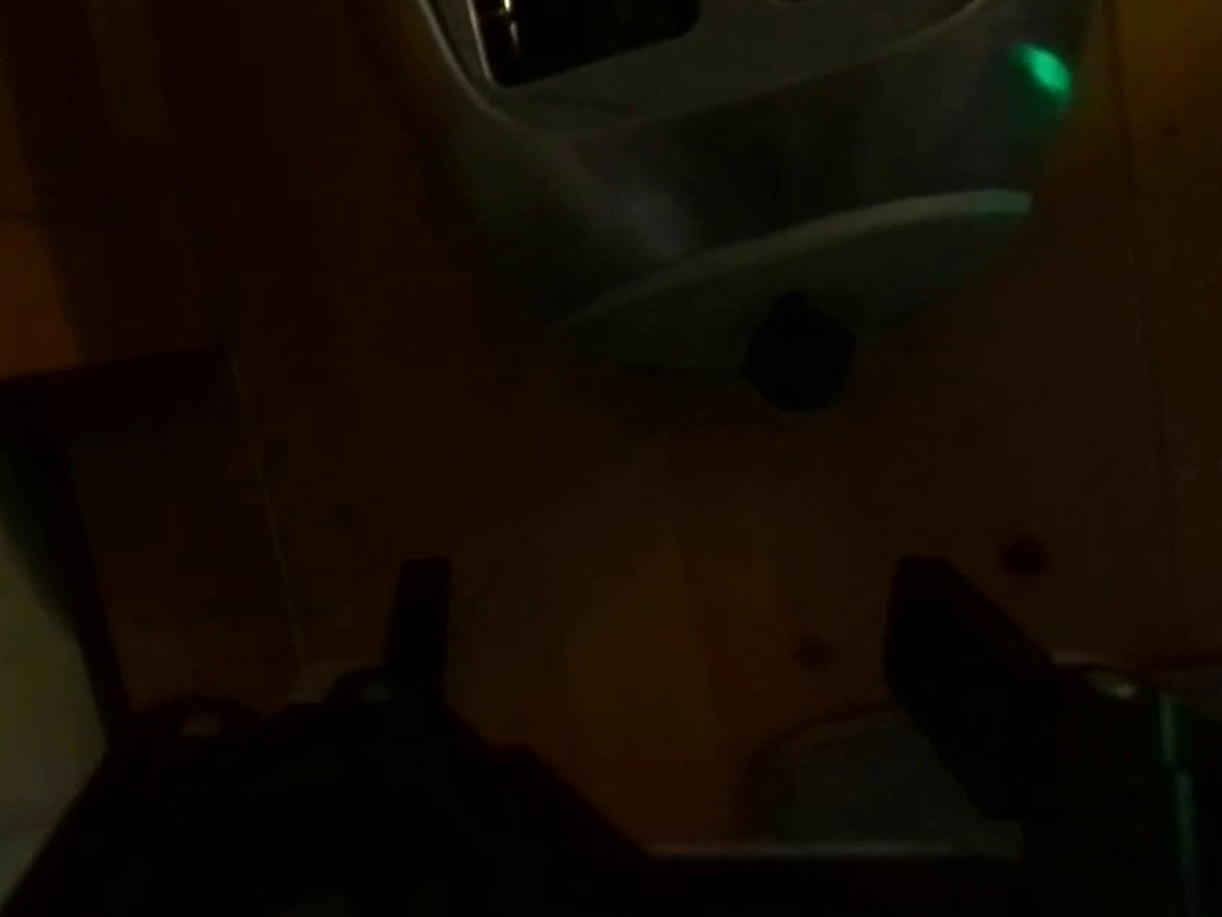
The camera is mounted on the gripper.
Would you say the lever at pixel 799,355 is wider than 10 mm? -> Yes
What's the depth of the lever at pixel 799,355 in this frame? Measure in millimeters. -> 215 mm
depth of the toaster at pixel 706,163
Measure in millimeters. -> 187 mm
